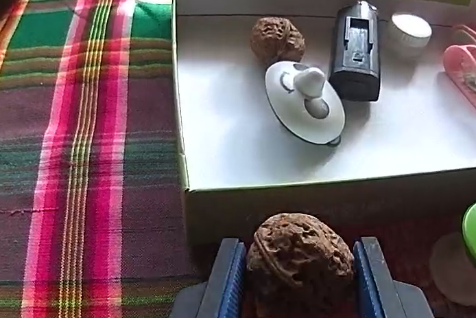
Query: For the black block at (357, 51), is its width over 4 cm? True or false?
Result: False.
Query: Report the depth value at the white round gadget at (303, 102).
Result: 17.9 cm.
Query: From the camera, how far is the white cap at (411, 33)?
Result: 23.7 cm.
